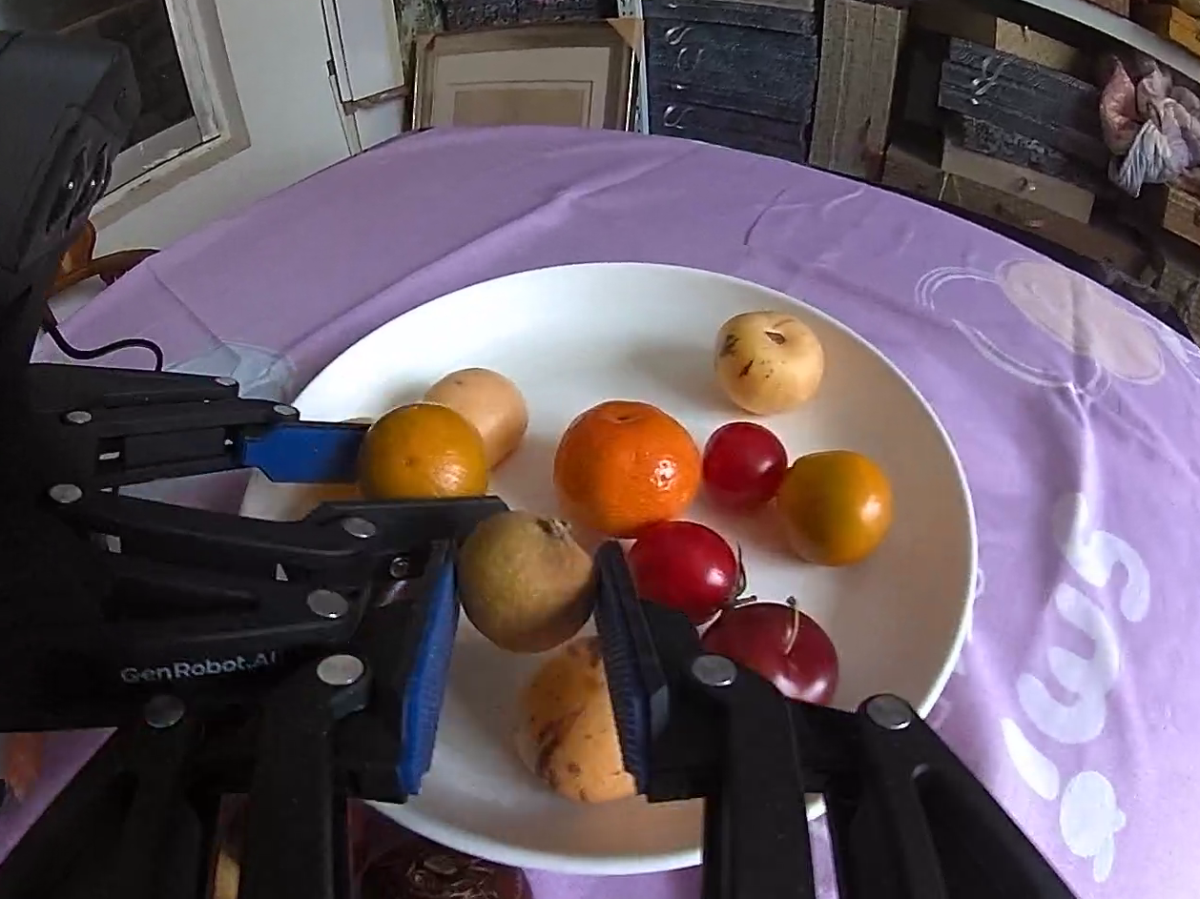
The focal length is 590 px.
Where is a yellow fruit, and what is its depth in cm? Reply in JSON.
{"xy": [423, 447], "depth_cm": 15.2}
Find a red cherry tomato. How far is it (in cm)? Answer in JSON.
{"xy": [746, 456], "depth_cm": 18.7}
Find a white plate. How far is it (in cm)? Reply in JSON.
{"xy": [581, 336], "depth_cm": 27.8}
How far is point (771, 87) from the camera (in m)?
1.024
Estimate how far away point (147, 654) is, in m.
0.065
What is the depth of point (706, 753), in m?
0.067
